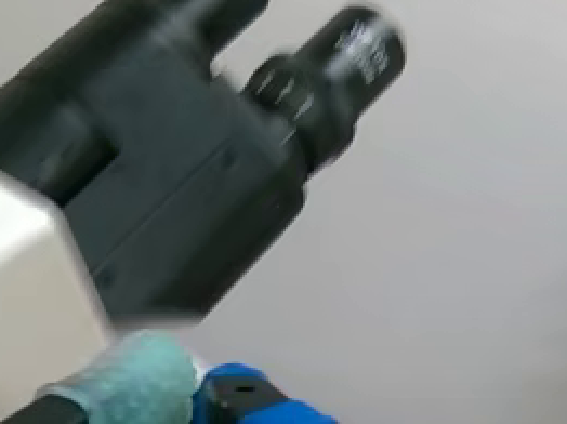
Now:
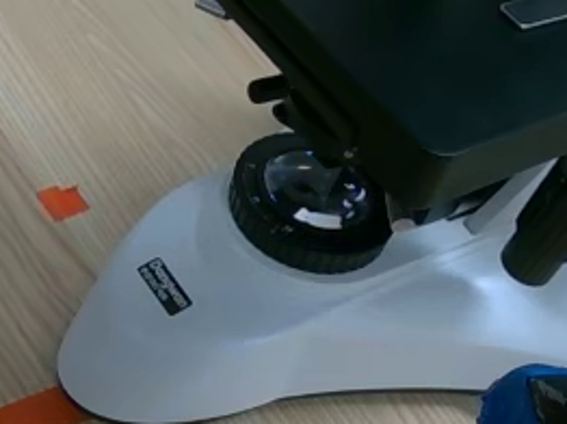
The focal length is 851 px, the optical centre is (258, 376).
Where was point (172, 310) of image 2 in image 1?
out of view
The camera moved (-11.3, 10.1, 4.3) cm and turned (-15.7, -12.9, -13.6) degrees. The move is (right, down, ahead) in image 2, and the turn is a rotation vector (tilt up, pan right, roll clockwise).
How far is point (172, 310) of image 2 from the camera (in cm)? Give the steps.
Match in image 1: out of view, so can't triangulate
Depth by eye ≈ 30.7 cm
